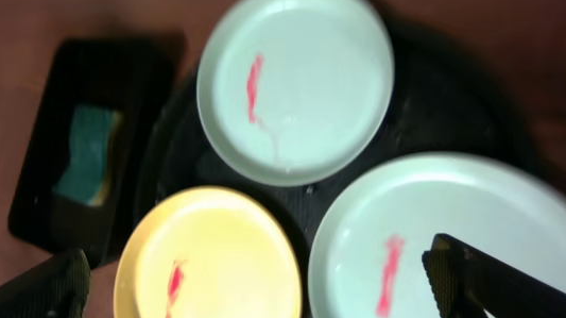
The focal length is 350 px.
Horizontal direction the back mint plate near column 294, row 81 must be moved in the image to align with the gripper: left.
Sliding the back mint plate near column 294, row 81 over to the yellow plate near column 210, row 266 would move it in the image in this vertical direction: down.
Best lateral move for the gripper to clear the yellow plate near column 210, row 266: right.
